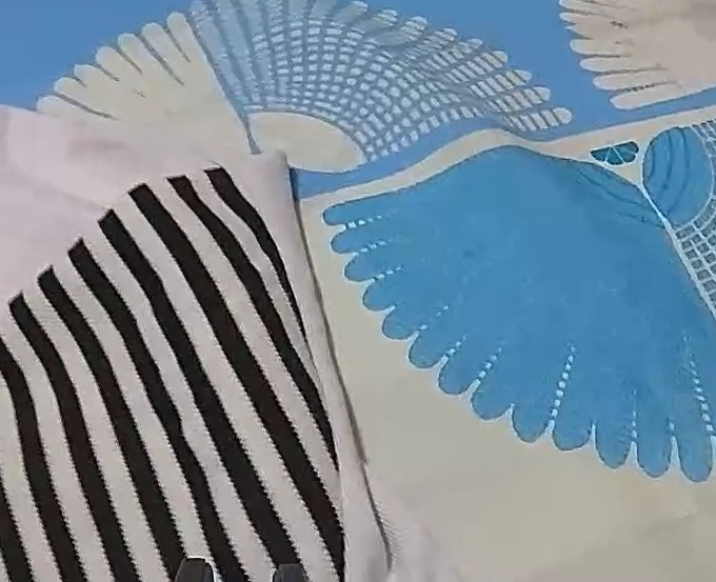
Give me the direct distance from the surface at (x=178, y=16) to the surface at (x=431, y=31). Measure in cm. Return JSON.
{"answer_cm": 13.5}
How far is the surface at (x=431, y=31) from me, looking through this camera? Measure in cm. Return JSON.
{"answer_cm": 37.6}
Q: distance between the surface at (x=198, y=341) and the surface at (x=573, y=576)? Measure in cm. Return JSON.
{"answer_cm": 13.8}
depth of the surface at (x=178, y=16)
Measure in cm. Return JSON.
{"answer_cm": 40.6}
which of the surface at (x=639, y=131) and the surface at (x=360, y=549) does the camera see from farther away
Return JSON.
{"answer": "surface at (x=639, y=131)"}
